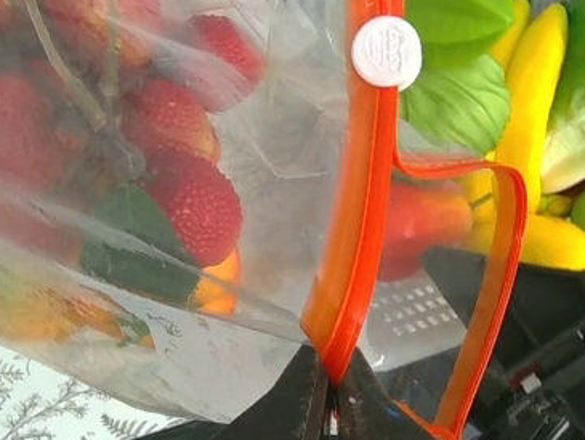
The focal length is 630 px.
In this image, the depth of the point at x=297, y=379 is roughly 11.2 centimeters.
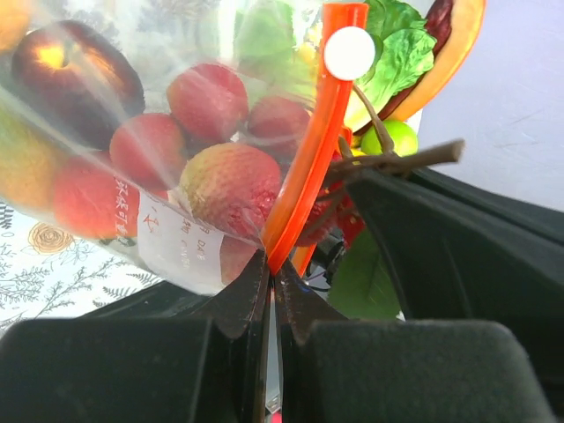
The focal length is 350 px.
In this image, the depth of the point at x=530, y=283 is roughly 10.2 centimeters.
